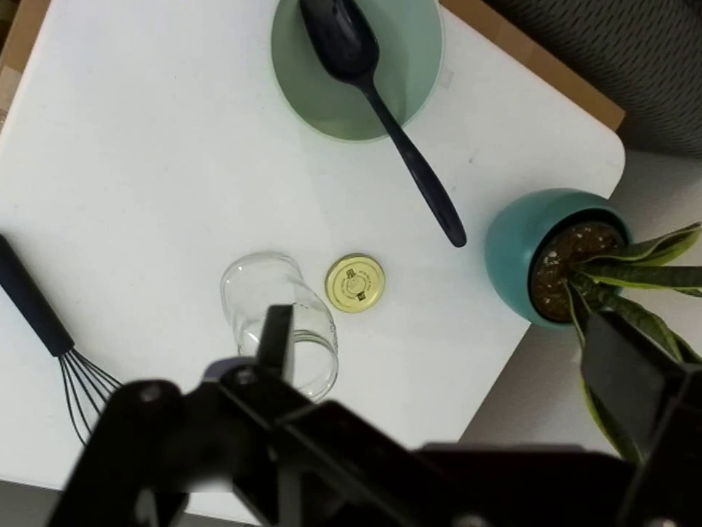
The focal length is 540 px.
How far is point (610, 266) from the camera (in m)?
0.50
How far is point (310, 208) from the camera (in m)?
0.54
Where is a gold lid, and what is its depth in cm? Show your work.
Pixel: (355, 282)
Opposite edges: (334, 263), (375, 304)
Size in the image = sqrt((375 - 334)^2 + (304 - 263)^2) = 58 px
Actual size: about 6.5 cm
Depth = focal length * actual size / size in the image = 540 * 6.5 / 58 = 60.5 cm
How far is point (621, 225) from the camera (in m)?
0.53
